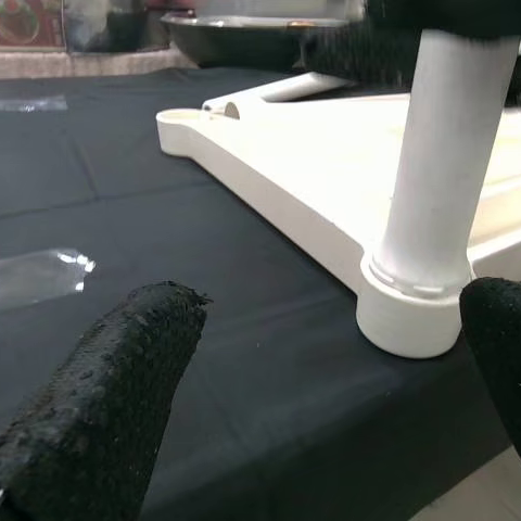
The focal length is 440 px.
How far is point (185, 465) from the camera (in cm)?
16.0
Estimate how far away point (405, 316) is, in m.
0.198
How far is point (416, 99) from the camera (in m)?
0.166
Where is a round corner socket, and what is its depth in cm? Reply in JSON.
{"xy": [408, 326], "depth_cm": 20.0}
